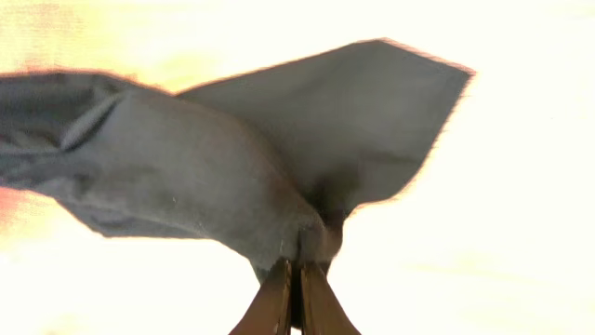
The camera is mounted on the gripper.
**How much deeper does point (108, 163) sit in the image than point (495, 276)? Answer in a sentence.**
Point (108, 163) is 51 mm farther back.

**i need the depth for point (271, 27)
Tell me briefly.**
351 mm.

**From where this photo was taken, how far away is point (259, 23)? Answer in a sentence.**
I'd estimate 354 mm.

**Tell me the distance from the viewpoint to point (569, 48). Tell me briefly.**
Estimated at 288 mm.

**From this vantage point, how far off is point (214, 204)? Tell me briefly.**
Estimated at 337 mm.

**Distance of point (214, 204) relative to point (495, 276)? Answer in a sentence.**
I'd say 311 mm.

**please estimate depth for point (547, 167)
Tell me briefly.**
Looks like 297 mm.

